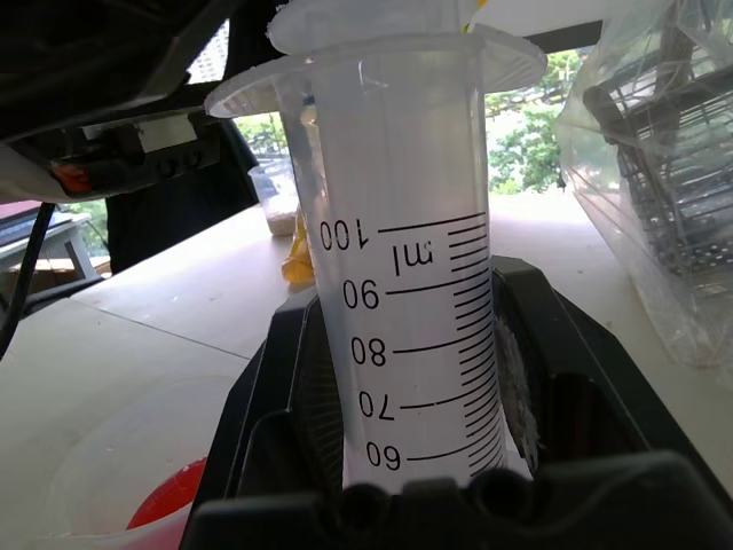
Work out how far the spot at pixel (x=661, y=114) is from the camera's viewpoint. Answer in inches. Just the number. 9.7
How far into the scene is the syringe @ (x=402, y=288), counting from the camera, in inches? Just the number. 2.9
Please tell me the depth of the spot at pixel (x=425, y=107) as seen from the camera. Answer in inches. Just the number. 2.8
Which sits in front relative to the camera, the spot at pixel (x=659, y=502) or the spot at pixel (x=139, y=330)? spot at pixel (x=659, y=502)
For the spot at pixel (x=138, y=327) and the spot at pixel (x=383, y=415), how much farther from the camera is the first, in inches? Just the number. 14.0
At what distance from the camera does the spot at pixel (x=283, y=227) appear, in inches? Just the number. 25.3
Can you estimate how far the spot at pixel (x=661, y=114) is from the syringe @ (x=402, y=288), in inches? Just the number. 9.8
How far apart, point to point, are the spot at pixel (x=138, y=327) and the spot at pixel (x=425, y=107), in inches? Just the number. 17.3
